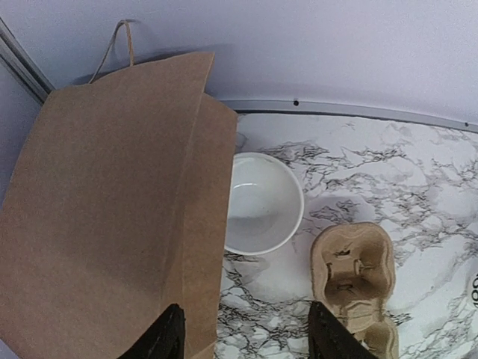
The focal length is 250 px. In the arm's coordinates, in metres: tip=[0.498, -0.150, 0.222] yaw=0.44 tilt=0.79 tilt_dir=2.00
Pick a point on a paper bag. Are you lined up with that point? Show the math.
Paper bag: at (113, 215)
Going straight down, the gripper lands at: (245, 289)
Error right in the image ~ -0.089 m
Error up in the image ~ 0.054 m
Image right, in the arm's axes = (cos(yaw), sin(yaw)) = (cos(0.44), sin(0.44)) = (0.905, 0.426)
Image up, in the arm's axes = (-sin(yaw), cos(yaw)) = (-0.426, 0.905)
Move = error right * image right + error up * image up = -0.089 * (0.905, 0.426) + 0.054 * (-0.426, 0.905) = (-0.104, 0.011) m
New position = tip + move = (0.498, -0.150) + (-0.104, 0.011) = (0.394, -0.139) m
Distance to move = sqrt((-0.104)**2 + 0.011**2) = 0.105 m
Lined up (within 0.02 m)? 0.105 >= 0.02, so no
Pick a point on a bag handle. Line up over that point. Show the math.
Bag handle: at (122, 22)
Going straight down, the gripper lands at: (245, 289)
Error right in the image ~ -0.151 m
Error up in the image ~ 0.299 m
Image right, in the arm's axes = (cos(yaw), sin(yaw)) = (cos(0.44), sin(0.44)) = (0.905, 0.426)
Image up, in the arm's axes = (-sin(yaw), cos(yaw)) = (-0.426, 0.905)
Move = error right * image right + error up * image up = -0.151 * (0.905, 0.426) + 0.299 * (-0.426, 0.905) = (-0.264, 0.206) m
New position = tip + move = (0.498, -0.150) + (-0.264, 0.206) = (0.234, 0.056) m
Distance to move = sqrt((-0.264)**2 + 0.206**2) = 0.335 m
Lined up to begin with (within 0.02 m)? 0.335 >= 0.02, so no
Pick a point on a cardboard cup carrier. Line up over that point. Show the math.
Cardboard cup carrier: at (352, 254)
Going straight down, the gripper lands at: (245, 289)
Error right in the image ~ 0.140 m
Error up in the image ~ 0.036 m
Image right, in the arm's axes = (cos(yaw), sin(yaw)) = (cos(0.44), sin(0.44)) = (0.905, 0.426)
Image up, in the arm's axes = (-sin(yaw), cos(yaw)) = (-0.426, 0.905)
Move = error right * image right + error up * image up = 0.140 * (0.905, 0.426) + 0.036 * (-0.426, 0.905) = (0.111, 0.092) m
New position = tip + move = (0.498, -0.150) + (0.111, 0.092) = (0.609, -0.058) m
Distance to move = sqrt(0.111**2 + 0.092**2) = 0.144 m
Lined up to begin with (within 0.02 m)? 0.144 >= 0.02, so no
